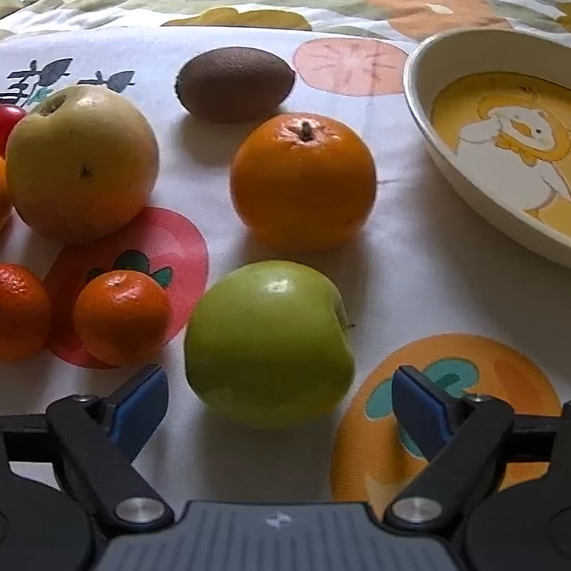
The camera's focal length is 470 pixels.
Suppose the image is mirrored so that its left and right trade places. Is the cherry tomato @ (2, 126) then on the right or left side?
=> right
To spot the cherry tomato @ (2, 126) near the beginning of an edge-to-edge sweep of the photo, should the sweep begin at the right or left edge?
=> left
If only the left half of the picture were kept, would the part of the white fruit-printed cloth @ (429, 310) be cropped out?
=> yes
